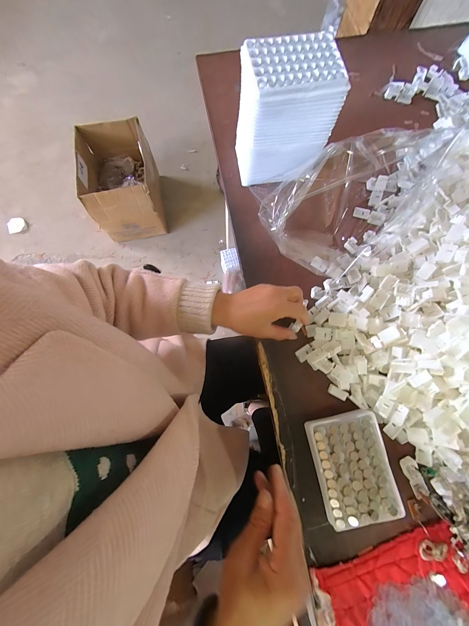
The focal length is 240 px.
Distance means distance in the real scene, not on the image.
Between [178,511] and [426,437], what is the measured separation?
337 mm

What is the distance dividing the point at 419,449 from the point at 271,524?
0.257 metres

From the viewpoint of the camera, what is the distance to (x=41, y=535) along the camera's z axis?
14.5cm

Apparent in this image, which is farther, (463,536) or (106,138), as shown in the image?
(106,138)

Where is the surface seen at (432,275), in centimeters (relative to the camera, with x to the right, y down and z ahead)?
(30.7, -5.8, 36.9)

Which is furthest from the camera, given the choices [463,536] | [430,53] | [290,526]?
[430,53]

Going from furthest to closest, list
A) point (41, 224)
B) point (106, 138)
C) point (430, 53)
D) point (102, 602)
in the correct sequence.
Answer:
point (41, 224)
point (106, 138)
point (430, 53)
point (102, 602)

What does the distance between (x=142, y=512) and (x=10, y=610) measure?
0.068 metres

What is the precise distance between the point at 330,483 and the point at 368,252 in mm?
356

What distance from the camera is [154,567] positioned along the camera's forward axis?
167mm

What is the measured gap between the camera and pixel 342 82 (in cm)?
31.1

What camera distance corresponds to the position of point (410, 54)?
0.535 metres

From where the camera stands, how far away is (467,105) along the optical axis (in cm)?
49.8

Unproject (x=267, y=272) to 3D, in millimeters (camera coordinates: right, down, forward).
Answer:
(57, -70, 414)

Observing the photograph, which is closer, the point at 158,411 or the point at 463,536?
the point at 158,411

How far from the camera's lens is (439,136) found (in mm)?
427

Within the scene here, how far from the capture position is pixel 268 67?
31.1cm

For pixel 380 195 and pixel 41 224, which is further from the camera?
pixel 41 224

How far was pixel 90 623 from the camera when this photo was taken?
13.2 centimetres

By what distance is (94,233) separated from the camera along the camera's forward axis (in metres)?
1.247

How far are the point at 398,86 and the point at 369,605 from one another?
2.985ft

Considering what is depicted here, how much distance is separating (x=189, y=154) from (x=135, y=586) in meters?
1.637

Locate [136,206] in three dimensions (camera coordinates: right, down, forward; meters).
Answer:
(-0.411, -0.447, 0.999)
